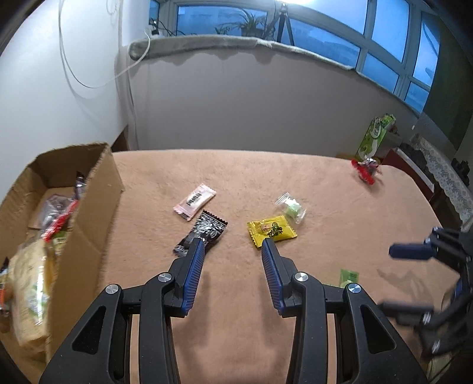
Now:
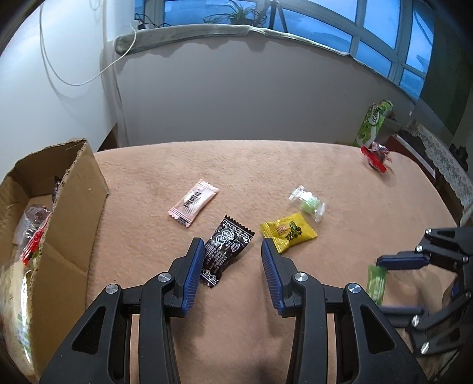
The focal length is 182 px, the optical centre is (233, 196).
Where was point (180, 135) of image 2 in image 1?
[187, 140]
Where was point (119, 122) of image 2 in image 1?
[130, 124]
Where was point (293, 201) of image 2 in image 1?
[279, 205]
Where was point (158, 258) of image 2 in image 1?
[163, 243]
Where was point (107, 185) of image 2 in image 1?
[122, 183]
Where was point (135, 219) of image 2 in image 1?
[146, 212]
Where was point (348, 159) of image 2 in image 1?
[338, 171]
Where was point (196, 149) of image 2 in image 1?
[200, 157]
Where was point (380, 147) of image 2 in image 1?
[370, 160]
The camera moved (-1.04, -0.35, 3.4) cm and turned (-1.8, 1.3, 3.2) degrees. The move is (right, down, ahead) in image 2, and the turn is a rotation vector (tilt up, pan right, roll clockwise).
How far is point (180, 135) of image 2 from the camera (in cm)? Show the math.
Match in image 1: (187, 140)
Lens distortion: small
With the camera's turn undone = (187, 140) rotated by (1.8, -1.3, -3.2) degrees = (179, 136)
Parallax in x = 179 - 180 = -1 px, too small to triangulate
Depth ≈ 64.4 cm
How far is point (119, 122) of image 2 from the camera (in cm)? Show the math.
Match in image 1: (130, 124)
Lens distortion: too large to triangulate
Depth ≈ 53.7 cm
